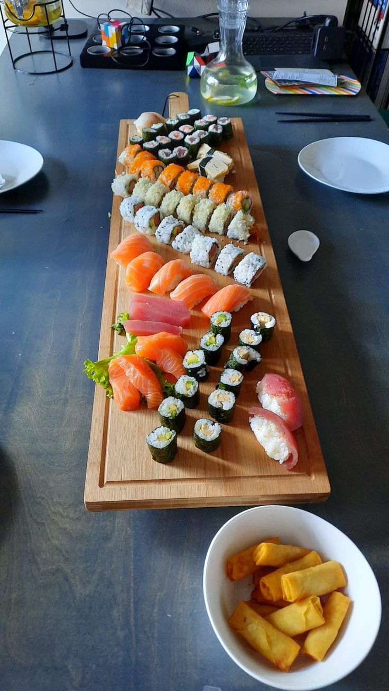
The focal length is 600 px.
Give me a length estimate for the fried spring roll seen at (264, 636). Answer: That's around 7cm.
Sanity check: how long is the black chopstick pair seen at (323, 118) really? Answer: Somewhere around 20cm.
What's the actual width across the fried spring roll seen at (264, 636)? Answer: I'd say 3cm.
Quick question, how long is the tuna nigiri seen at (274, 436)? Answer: Approximately 8cm.
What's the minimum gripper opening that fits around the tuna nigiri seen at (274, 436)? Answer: Probably around 4cm.
